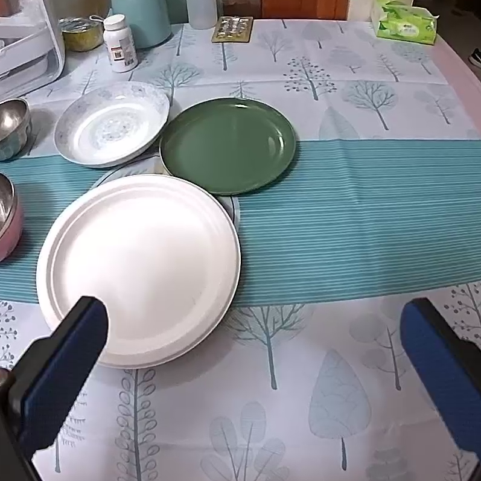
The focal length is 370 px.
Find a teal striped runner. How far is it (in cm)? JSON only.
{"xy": [360, 218], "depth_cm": 42.2}
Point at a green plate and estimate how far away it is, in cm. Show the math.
Pixel: (226, 145)
Edges: (162, 160), (294, 131)
Size in pixels = sqrt((294 - 162)^2 + (160 - 131)^2) = 135 px
Physical size ≈ 17.7 cm
Depth = focal length * physical size / size in pixels = 370 * 17.7 / 135 = 48.5 cm
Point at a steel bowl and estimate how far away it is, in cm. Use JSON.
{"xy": [5, 124], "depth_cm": 49.0}
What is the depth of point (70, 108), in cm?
51.3
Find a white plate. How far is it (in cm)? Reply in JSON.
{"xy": [146, 243], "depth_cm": 40.3}
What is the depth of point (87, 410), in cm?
28.6
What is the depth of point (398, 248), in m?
0.396
